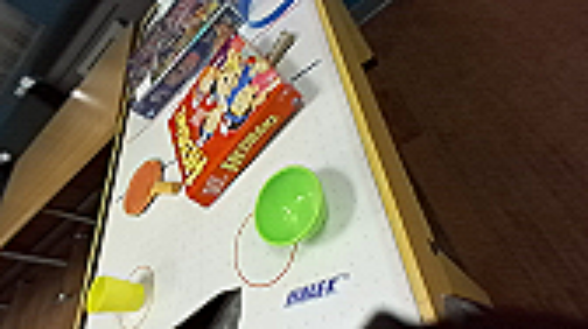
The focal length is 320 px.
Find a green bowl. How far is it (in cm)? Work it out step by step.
Pixel: (292, 215)
Opposite edges: (290, 169), (290, 243)
Size in the image = 243 - 169 = 74 px
Real size: about 10.3 cm
Distance = focal length * real size / size in the image = 320 * 10.3 / 74 = 44.5 cm
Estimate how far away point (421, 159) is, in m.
1.243
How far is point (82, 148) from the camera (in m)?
1.375
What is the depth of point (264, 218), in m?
0.445
